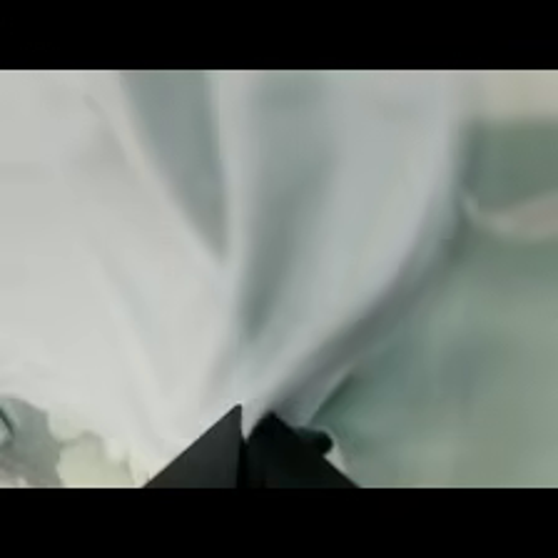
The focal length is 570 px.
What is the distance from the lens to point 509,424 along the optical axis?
0.591 ft

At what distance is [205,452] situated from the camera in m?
0.151

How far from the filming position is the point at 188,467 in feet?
0.465

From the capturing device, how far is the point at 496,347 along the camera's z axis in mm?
169

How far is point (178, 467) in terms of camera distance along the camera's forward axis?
14.2 cm

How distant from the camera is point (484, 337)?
0.171 m

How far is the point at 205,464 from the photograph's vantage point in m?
0.143

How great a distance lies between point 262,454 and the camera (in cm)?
15.8
